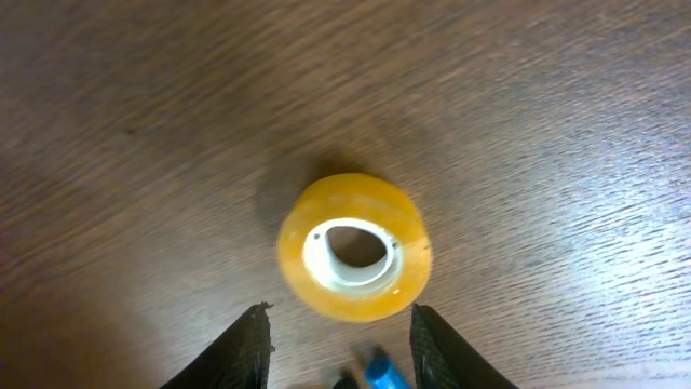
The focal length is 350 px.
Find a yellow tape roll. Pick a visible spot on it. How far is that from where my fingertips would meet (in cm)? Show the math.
Where the fingertips would meet: pixel (341, 321), depth ≈ 9.5 cm
Yellow tape roll: pixel (349, 200), depth ≈ 12.2 cm
Ahead = object depth − fingertip depth = 12.2 − 9.5 = 2.7 cm
Right of the fingertips ≈ 0.3 cm
Down from the fingertips ≈ -3.2 cm
Distance = √(ahead² + right² + down²) = √(2.7² + 0.3² + (-3.2)²) = 4.2 cm
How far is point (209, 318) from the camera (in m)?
0.18
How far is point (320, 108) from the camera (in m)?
0.13
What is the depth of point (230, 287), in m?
0.17
